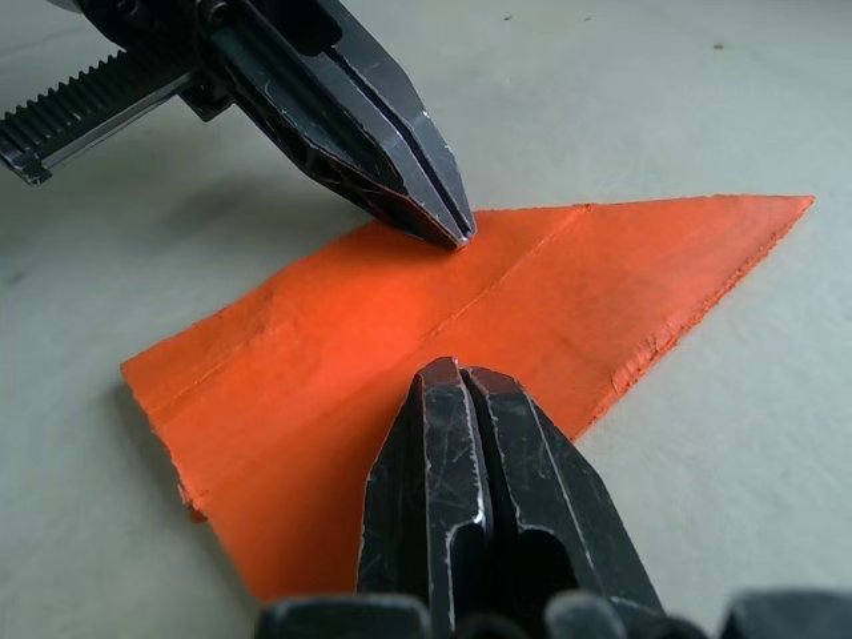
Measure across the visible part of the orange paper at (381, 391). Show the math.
Actual span ≈ 14.1 cm
Opposite edges: (189, 504), (713, 197)
Apparent span = √((713 - 189)² + (504 - 197)²) = 607 px
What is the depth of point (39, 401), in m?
0.12
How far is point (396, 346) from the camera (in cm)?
11.6
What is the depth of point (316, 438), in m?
0.10
